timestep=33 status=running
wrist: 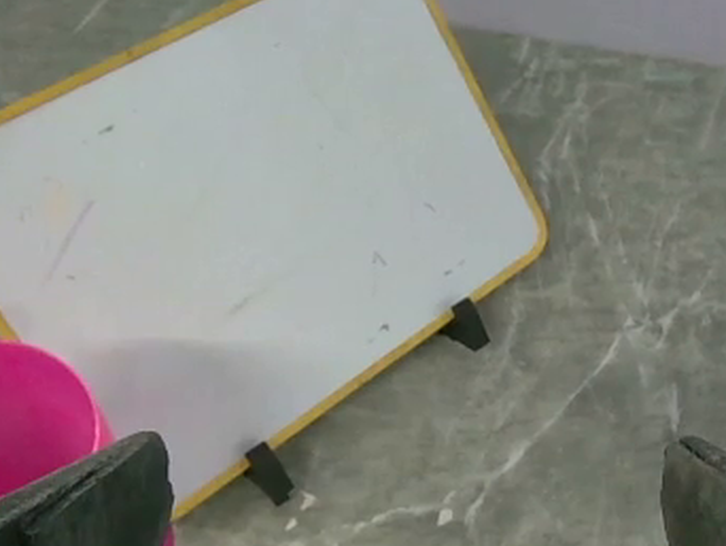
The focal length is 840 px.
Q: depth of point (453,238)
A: about 0.503 m
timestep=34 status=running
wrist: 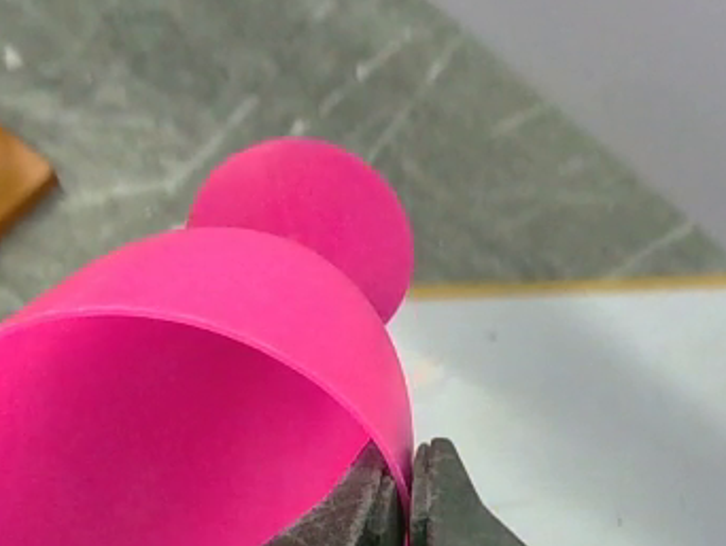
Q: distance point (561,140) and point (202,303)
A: about 0.584 m
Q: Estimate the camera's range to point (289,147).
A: about 0.268 m
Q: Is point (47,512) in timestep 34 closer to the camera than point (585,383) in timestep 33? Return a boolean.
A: true
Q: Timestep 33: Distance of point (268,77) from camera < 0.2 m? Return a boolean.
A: false
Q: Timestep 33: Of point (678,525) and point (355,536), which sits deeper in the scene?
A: point (355,536)
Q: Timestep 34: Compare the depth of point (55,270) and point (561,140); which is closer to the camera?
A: point (55,270)
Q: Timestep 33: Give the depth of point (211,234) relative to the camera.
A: about 0.448 m
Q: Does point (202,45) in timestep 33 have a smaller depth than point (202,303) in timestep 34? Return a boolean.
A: false
